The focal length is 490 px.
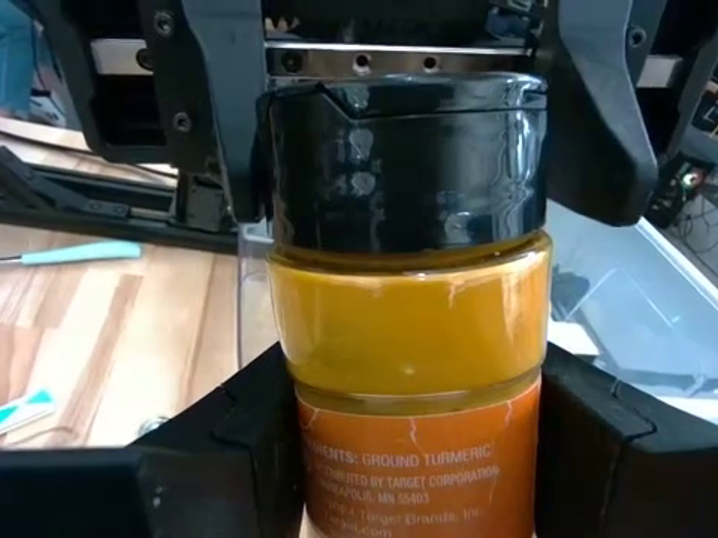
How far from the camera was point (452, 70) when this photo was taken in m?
0.137

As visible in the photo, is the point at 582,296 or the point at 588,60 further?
the point at 582,296

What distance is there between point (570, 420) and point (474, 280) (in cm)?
2.7

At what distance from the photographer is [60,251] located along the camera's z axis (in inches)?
16.00

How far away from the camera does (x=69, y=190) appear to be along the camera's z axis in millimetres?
455

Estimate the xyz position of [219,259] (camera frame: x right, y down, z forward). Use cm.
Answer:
(-13.2, -0.9, 46.5)

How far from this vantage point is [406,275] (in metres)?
0.062

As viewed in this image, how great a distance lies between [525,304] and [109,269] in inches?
16.60

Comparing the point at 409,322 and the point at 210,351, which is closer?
the point at 409,322

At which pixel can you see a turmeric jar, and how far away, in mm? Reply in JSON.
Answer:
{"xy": [406, 344], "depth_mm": 64}

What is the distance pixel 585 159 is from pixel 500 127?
0.042m

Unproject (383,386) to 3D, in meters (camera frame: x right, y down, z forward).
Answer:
(0.003, 0.016, 0.065)

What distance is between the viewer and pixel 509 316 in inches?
2.58

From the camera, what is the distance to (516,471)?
7.2 centimetres

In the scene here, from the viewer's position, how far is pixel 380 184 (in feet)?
0.199

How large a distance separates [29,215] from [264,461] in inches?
17.75

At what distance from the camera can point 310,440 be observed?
75 mm

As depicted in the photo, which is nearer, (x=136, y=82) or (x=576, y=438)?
(x=576, y=438)
